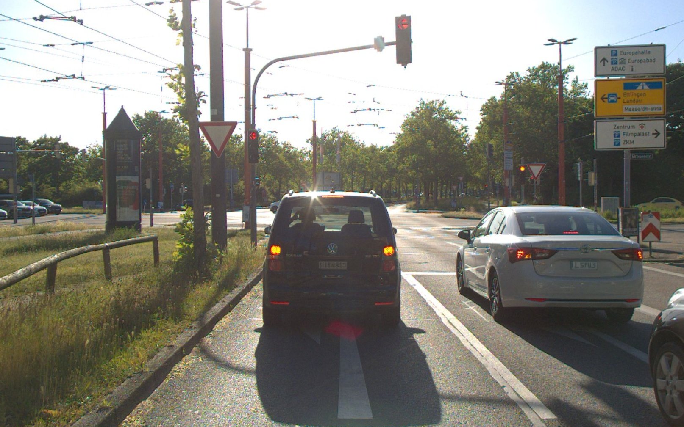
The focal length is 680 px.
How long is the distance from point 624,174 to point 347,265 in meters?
72.2

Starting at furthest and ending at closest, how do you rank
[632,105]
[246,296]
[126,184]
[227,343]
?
1. [126,184]
2. [632,105]
3. [246,296]
4. [227,343]

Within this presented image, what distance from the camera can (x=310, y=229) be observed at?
9.67 metres

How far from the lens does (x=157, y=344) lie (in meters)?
6.38

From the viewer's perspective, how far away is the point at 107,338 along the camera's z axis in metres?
6.62

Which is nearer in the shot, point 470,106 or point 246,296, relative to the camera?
point 246,296

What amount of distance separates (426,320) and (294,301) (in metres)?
1.94

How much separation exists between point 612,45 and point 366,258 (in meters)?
17.8

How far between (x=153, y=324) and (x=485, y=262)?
475 cm

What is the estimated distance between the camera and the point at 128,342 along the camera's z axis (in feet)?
21.1

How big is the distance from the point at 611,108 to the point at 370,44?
31.5ft

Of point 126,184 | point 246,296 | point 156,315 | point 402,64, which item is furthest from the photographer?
point 126,184

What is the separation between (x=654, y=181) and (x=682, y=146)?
7.73 m

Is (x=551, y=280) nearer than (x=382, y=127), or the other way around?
(x=551, y=280)

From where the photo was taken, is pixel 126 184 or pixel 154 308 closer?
pixel 154 308

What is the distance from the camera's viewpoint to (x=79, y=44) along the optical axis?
847 inches

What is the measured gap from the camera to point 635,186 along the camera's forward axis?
71875 millimetres

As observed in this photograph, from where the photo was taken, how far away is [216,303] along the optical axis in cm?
930

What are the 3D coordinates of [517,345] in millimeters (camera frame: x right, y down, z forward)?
(1883, 1355, 7391)

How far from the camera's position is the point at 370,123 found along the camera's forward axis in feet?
120

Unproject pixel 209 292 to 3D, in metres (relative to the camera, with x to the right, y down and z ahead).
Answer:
(-1.97, 1.12, 10.18)

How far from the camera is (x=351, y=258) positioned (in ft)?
26.4

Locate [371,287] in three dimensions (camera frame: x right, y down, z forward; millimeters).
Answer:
(347, 826, 7966)
